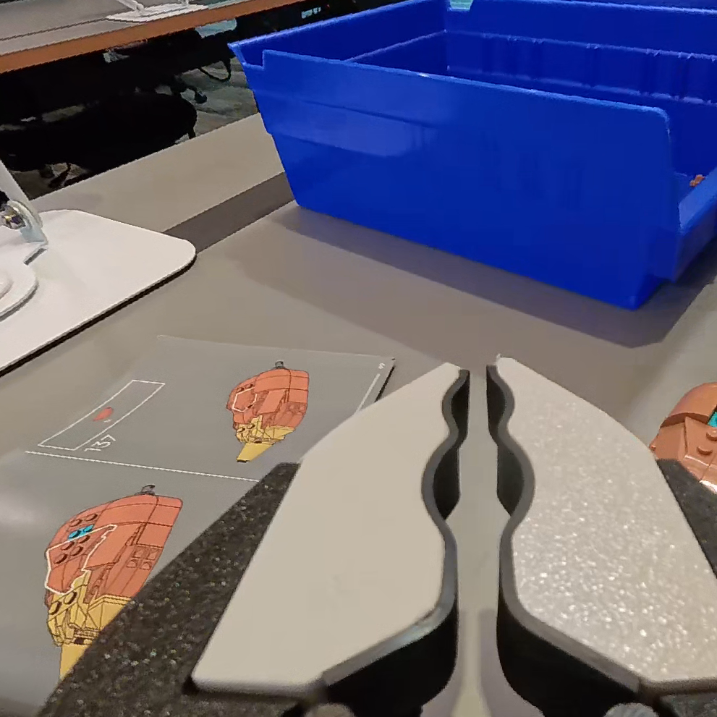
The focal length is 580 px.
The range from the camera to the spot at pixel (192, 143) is 603 mm.
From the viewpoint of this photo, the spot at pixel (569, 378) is 255 mm away.
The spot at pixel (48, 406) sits 306 mm from the camera.
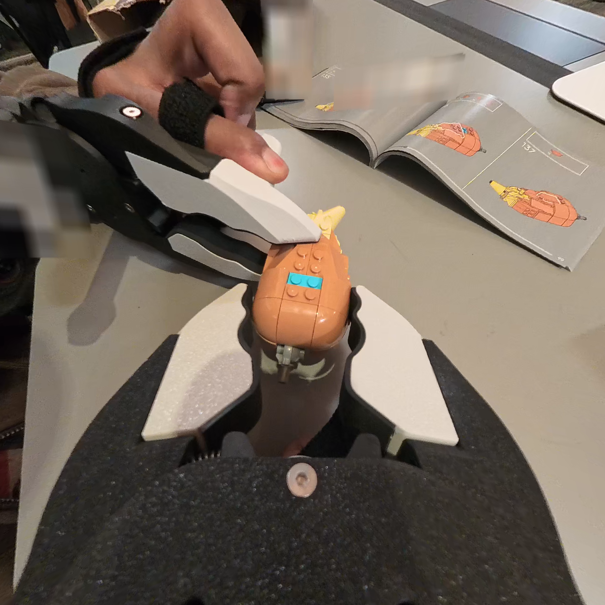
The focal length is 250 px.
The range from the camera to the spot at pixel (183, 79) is 135 mm.
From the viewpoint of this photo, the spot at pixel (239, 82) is 127 mm away.
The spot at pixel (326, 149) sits 273 mm from the camera.
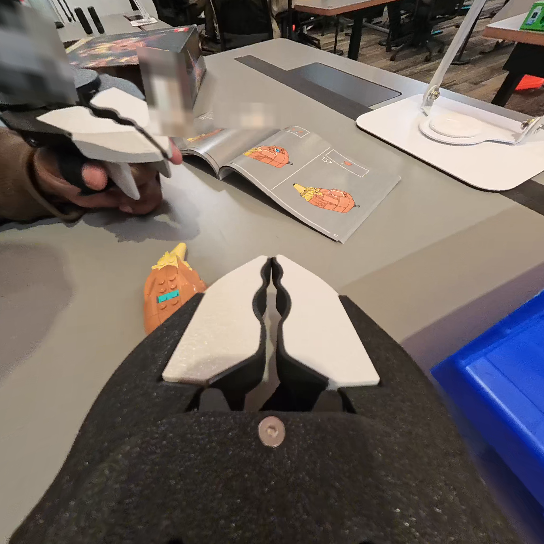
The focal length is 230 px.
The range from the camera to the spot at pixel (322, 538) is 37 mm.
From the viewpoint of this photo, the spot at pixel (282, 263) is 118 mm away.
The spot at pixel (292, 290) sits 99 mm from the camera.
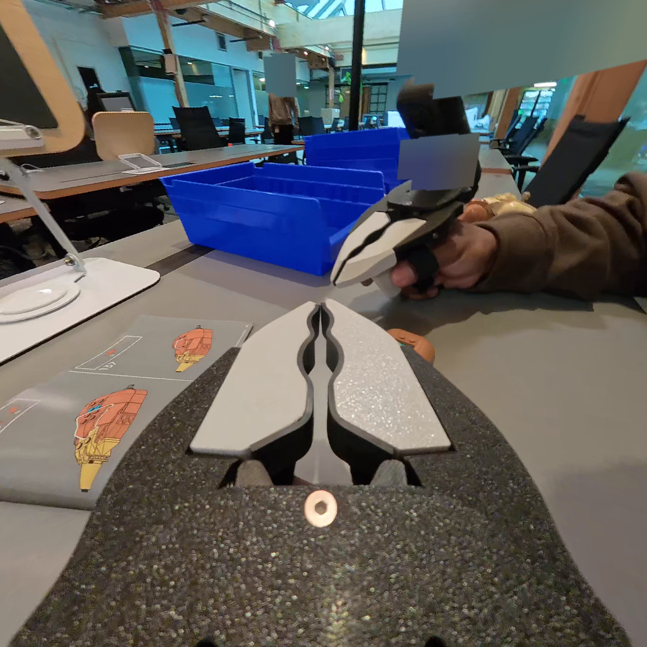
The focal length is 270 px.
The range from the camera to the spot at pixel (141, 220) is 1905 mm.
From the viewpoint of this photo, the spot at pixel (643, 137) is 3620 mm away.
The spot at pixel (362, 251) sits 240 mm from the camera.
